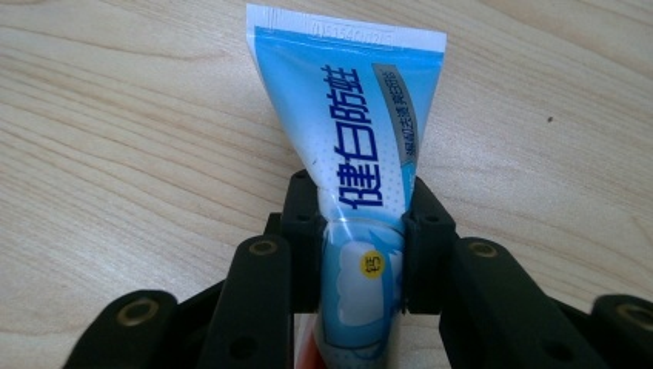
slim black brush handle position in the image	Not in the image.
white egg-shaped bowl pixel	No white egg-shaped bowl visible.
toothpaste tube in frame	Yes.
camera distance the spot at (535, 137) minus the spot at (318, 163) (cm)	4.1
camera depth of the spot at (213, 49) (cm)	12.2
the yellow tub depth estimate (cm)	Not in the image.
